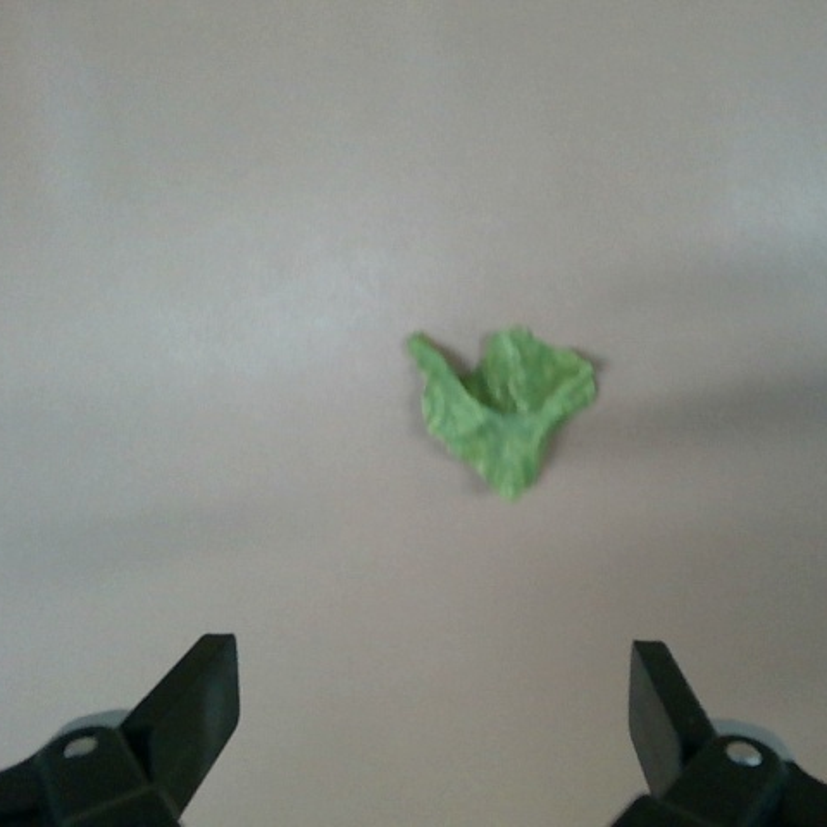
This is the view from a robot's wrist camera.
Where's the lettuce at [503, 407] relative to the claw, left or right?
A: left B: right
B
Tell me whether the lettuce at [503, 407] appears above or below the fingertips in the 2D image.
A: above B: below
A
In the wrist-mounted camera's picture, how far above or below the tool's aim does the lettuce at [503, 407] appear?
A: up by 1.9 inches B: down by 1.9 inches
A
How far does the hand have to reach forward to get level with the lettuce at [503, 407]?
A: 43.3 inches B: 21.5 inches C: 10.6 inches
C
